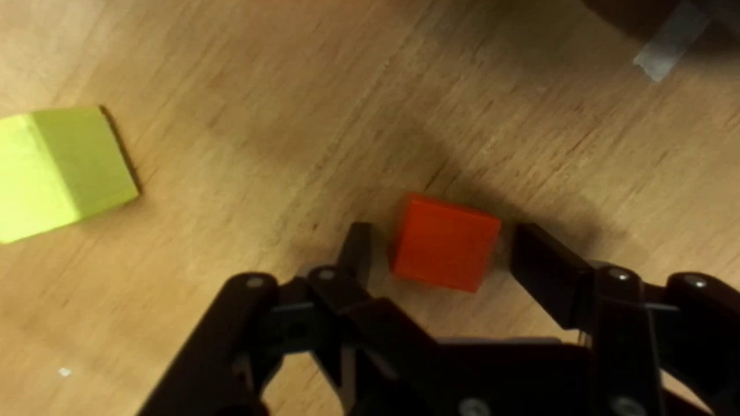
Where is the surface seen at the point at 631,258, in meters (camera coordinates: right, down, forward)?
(0.100, 0.018, 0.164)

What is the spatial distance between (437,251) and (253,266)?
7.0 cm

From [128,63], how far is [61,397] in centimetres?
14.0

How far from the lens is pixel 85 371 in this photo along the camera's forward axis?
0.568 feet

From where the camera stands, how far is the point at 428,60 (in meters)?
0.144

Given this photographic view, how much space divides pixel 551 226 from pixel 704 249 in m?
0.061

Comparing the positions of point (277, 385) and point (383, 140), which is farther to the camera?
point (277, 385)

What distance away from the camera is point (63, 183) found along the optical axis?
0.123 m

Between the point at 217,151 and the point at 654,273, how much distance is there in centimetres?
17.2

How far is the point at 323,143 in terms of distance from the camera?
150 mm

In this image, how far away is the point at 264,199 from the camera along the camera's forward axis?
155mm

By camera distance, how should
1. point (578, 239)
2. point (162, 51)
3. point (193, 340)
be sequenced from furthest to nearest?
point (578, 239)
point (162, 51)
point (193, 340)

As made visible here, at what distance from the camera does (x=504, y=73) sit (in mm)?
145

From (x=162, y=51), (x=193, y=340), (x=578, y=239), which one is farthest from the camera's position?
(x=578, y=239)

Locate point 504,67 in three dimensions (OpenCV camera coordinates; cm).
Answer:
(4.5, -4.9, 14.5)

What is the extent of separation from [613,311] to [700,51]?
10.7 cm

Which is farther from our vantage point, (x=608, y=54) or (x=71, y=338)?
(x=71, y=338)

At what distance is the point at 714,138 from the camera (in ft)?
0.498

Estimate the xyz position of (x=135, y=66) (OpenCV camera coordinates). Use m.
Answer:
(-0.079, -0.048, 0.142)

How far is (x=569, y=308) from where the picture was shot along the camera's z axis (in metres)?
0.133

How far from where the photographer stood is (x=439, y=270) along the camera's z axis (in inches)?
5.78

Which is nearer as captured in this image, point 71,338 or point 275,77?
point 275,77

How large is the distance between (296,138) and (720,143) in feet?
0.498
